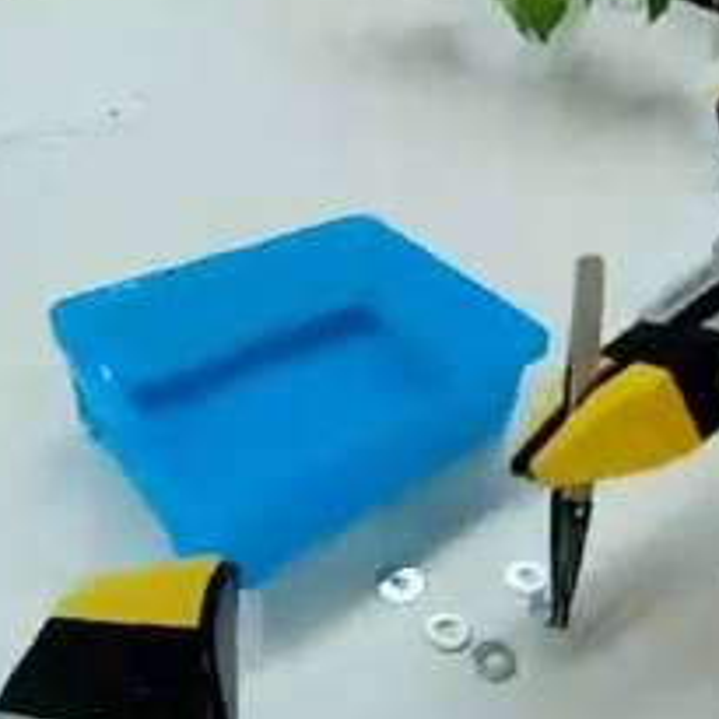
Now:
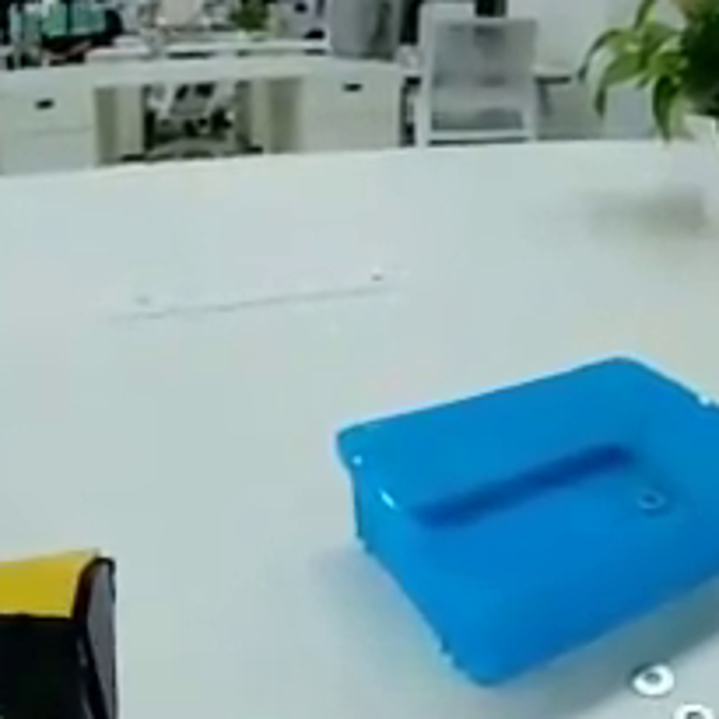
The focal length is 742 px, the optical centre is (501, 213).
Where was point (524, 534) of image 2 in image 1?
[256, 414]
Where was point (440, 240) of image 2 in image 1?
[184, 71]
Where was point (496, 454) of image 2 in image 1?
[224, 322]
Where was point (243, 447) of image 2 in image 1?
out of view
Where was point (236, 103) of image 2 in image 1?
out of view
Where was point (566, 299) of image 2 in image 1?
[310, 140]
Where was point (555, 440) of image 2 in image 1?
[289, 305]
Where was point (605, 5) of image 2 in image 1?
out of view
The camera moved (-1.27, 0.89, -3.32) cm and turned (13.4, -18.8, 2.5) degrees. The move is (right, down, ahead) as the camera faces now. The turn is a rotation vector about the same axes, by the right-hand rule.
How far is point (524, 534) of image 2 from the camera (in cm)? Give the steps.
Match in image 1: (256, 414)
Lens distortion: too large to triangulate
Estimated depth ≈ 31.2 cm
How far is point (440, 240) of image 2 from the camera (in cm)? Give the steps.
Match in image 1: (184, 71)
Lens distortion: too large to triangulate
Estimated depth ≈ 74.4 cm
